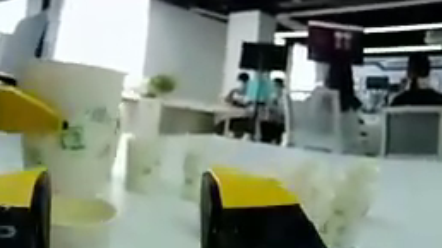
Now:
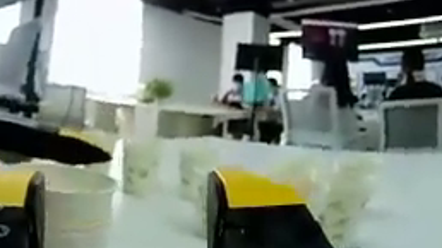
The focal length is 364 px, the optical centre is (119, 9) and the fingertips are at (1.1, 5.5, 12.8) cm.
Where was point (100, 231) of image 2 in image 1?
[104, 231]
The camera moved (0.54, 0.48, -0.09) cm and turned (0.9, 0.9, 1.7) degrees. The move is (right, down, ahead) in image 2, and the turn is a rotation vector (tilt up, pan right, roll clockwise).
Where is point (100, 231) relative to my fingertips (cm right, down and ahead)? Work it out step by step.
In image 1: (104, 231)
Lens distortion: too large to triangulate
Depth ≈ 18.8 cm
Right of the camera ≈ -1.1 cm
Down from the camera ≈ 13.4 cm
Offset = (right, down, depth) - fingertips = (-1.1, 13.4, 18.8) - (1.1, 5.5, 12.8) = (-2.2, 7.9, 6.0) cm
Would the fingertips close on that exact spot? no
